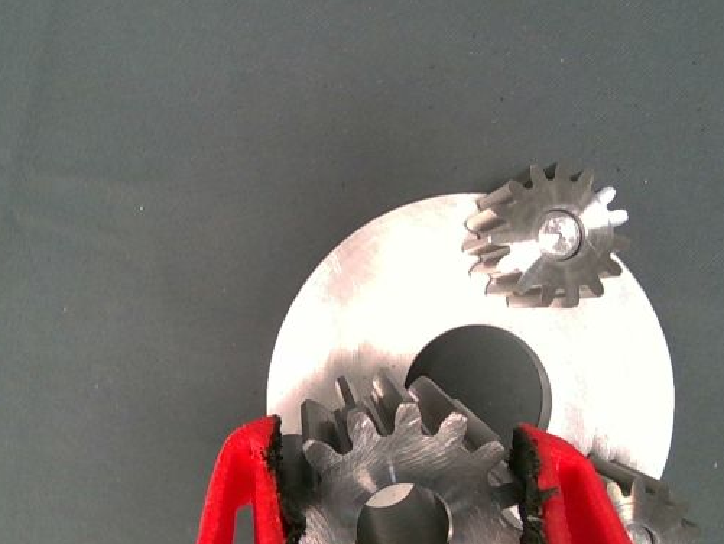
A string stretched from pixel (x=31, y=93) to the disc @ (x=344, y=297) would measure 119 mm.
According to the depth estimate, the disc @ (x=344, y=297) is 177 mm from the camera.
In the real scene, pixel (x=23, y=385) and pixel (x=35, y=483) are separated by 31 mm, point to point.
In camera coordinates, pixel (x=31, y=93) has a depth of 176 mm.
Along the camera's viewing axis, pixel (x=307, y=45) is 190 mm out.
